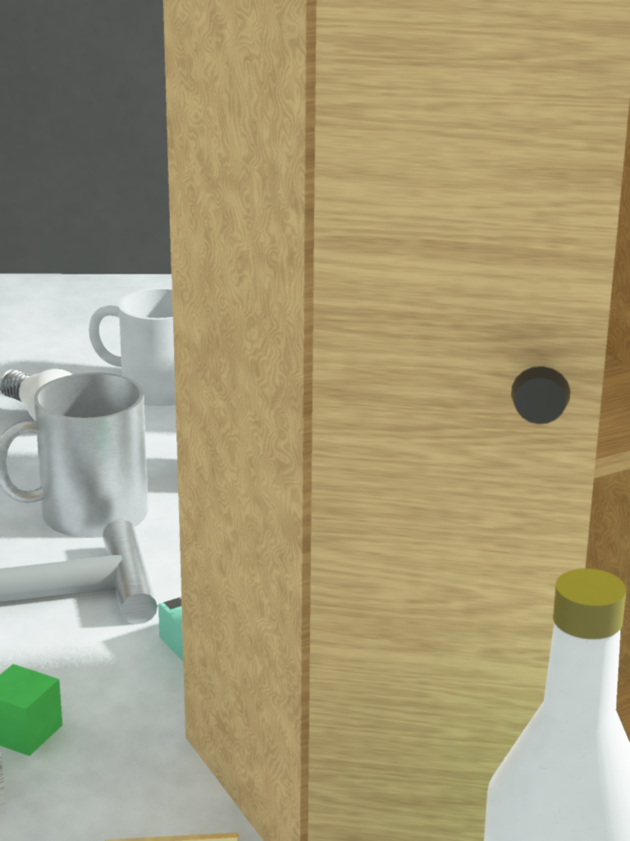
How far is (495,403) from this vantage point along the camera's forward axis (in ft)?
2.694

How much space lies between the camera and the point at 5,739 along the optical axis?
110.3cm

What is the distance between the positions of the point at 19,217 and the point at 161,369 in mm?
374

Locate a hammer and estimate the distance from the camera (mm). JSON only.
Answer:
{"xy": [91, 576], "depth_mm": 1262}

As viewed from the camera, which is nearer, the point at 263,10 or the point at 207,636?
the point at 263,10

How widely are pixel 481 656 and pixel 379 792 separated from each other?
109mm

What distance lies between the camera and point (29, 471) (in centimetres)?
144.9

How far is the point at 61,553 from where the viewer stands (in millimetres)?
1328

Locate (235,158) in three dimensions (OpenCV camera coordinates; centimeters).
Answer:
(-4.1, -13.4, 86.2)

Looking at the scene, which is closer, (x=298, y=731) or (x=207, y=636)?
(x=298, y=731)

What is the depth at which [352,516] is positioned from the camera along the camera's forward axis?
861mm

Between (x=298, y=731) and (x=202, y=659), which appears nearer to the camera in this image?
(x=298, y=731)

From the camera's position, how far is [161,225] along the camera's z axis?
6.018 feet

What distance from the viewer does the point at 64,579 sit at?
4.127ft

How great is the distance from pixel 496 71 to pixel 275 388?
212 millimetres

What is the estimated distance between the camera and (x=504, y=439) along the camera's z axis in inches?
32.64

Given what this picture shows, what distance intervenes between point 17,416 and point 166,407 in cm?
13.6

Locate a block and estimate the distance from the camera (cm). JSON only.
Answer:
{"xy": [28, 709], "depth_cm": 108.5}

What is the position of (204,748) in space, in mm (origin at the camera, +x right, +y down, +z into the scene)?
(-71, 211, 1089)
